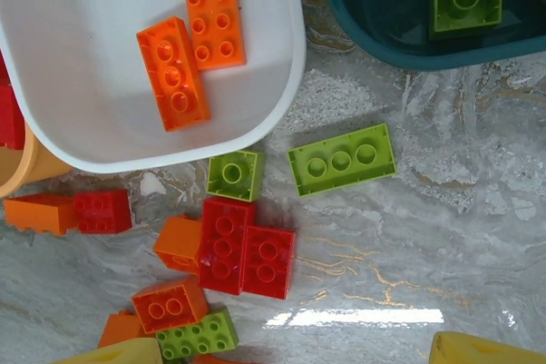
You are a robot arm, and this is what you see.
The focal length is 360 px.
1. Which way would a fan aimed from the orange lego at pixel (x=164, y=43) at the lime green plastic brick at pixel (x=354, y=158) push the air, left or right as seen by the camera?
Right.
2. Which direction, right or left, do you sweep the orange lego at pixel (x=164, y=43) to get it farther from the gripper, as the camera sees it?
Left.
